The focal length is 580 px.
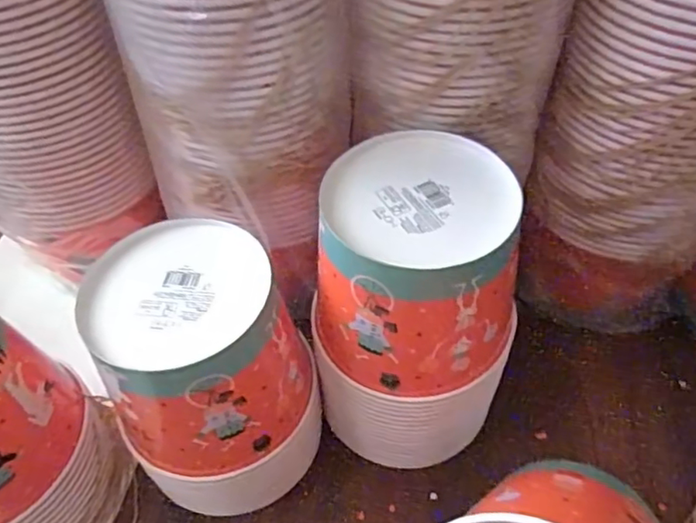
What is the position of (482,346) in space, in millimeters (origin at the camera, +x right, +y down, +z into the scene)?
(96, 60, 413)

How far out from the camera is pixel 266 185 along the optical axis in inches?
17.61

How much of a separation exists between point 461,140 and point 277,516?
346 millimetres

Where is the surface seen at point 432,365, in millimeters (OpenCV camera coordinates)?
(58, 72, 399)

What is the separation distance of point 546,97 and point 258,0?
0.768ft

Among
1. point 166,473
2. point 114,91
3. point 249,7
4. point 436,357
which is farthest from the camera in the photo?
point 114,91

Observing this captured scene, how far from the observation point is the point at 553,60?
0.41 meters

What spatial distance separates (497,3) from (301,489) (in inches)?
16.23

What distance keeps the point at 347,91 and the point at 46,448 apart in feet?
1.14

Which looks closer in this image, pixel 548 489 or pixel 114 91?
pixel 548 489

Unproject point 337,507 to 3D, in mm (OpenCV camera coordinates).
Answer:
(-9, 213, 504)

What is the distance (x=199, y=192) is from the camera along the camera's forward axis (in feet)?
1.53

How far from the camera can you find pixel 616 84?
1.299 ft

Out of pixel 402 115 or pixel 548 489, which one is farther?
pixel 402 115

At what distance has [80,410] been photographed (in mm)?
479

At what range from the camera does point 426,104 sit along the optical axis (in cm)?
41.4

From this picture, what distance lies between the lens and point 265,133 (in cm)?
42.2

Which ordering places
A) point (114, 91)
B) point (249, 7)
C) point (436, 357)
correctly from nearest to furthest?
point (249, 7) < point (436, 357) < point (114, 91)

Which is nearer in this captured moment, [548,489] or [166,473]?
[548,489]

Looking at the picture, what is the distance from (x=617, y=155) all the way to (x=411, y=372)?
0.22 meters

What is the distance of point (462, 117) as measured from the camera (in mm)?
418

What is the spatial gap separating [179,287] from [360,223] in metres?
0.14

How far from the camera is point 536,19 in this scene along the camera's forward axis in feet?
1.22
